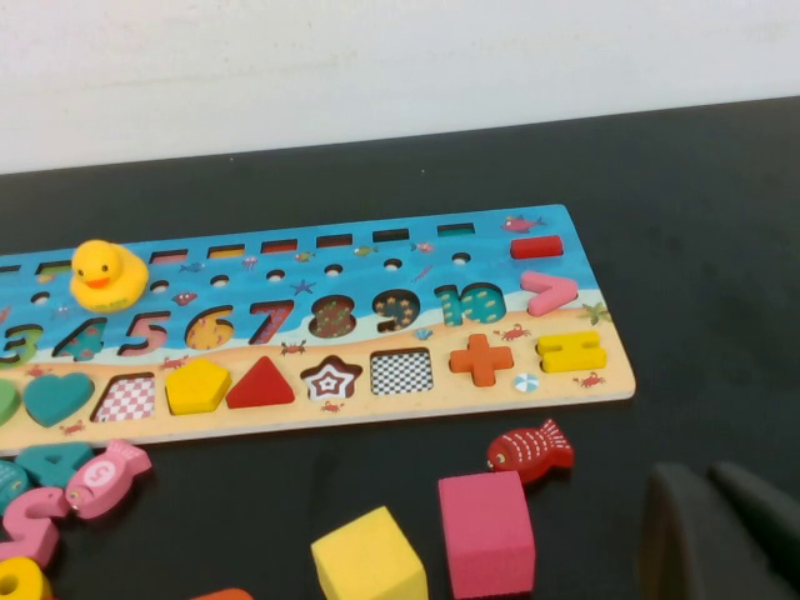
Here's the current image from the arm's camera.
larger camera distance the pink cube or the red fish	red fish
